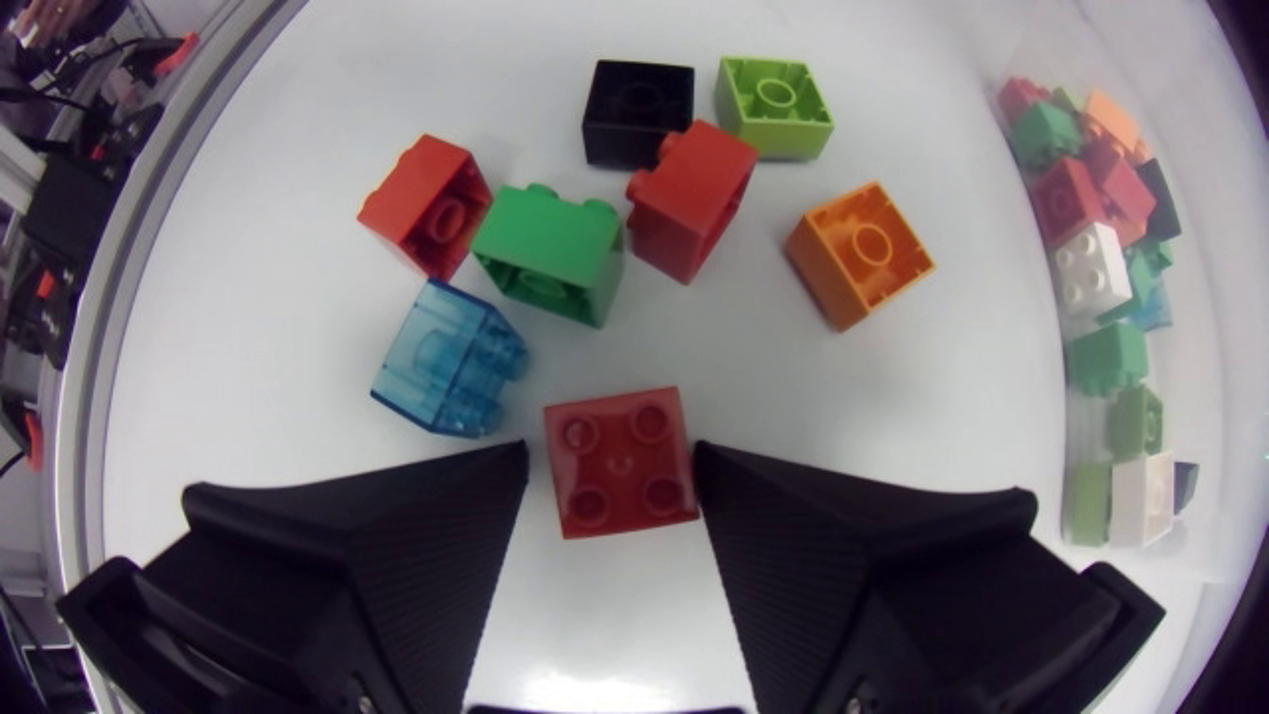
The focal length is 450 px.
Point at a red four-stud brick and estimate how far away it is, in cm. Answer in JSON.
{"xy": [623, 461], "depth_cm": 9.9}
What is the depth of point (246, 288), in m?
0.14
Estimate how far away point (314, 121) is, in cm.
15.7
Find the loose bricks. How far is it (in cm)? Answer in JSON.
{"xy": [550, 250], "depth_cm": 9.8}
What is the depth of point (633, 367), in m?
0.12
